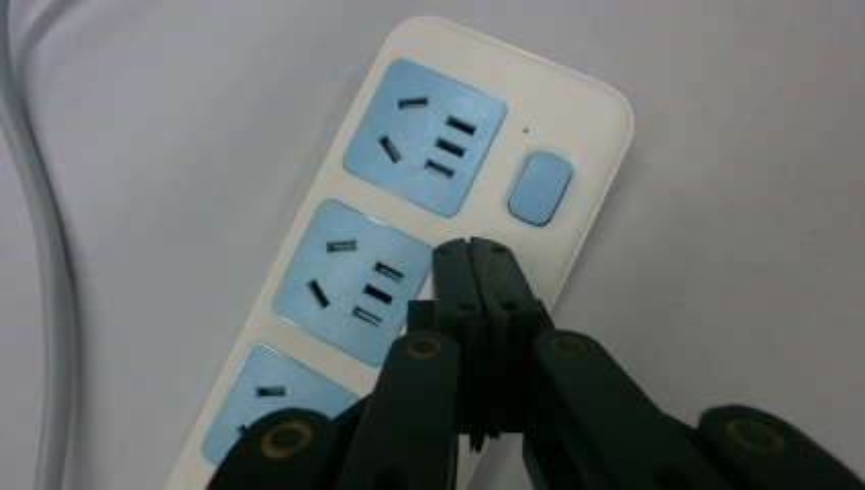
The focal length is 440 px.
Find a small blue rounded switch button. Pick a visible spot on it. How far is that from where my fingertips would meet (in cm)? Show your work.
Where the fingertips would meet: at (470, 274), depth ~ 11.4 cm
Small blue rounded switch button: at (545, 178), depth ~ 11.2 cm
Forward = object depth - fingertip depth = 11.2 - 11.4 = -0.2 cm
Right of the fingertips ~ 1.9 cm
Down from the fingertips ~ -2.4 cm
Total distance = sqrt(forward**2 + right**2 + down**2) = sqrt((-0.2)**2 + 1.9**2 + (-2.4)**2) = 3.1 cm
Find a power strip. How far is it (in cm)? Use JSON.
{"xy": [478, 148], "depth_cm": 11.6}
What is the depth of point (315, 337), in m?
0.116
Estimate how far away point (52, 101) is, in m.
0.165
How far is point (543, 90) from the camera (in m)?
0.116
